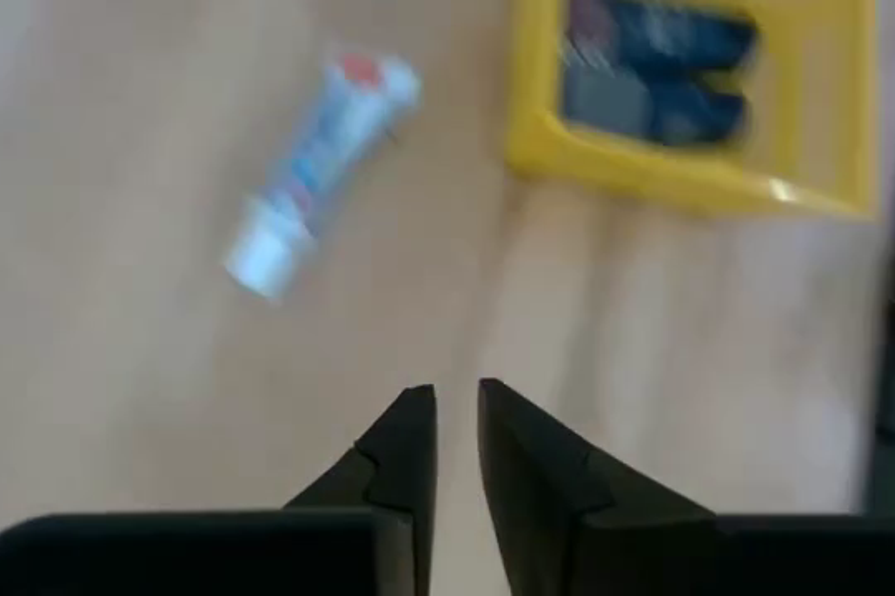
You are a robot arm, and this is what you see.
Operator: from the fingertips, is the yellow tray located at (798,168) under 50cm away
Reply YES or NO.
Robot: YES
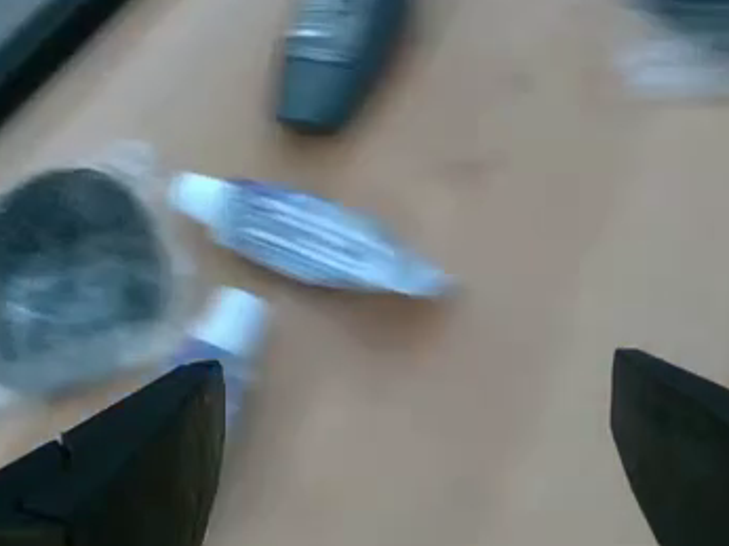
Operator: from the fingertips, is the small dark bottle located at (346,30) under 7.7cm away
Reply YES or NO.
Robot: NO
